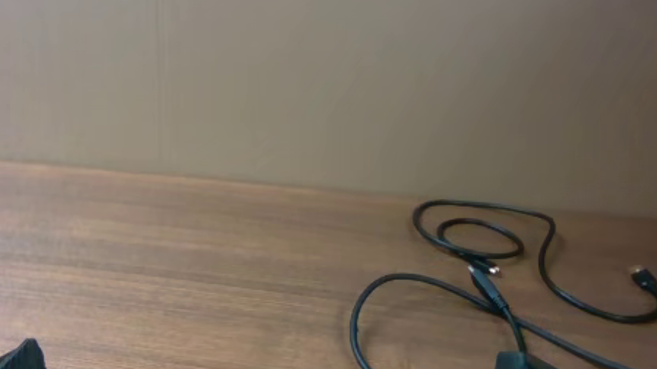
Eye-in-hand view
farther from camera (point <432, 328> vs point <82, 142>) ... point <82, 142>
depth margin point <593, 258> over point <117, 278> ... 0.127 m
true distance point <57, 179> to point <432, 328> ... 0.492 m
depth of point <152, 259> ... 0.444 m
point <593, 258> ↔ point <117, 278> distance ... 0.488 m
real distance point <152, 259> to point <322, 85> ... 0.289 m
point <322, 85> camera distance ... 0.585 m
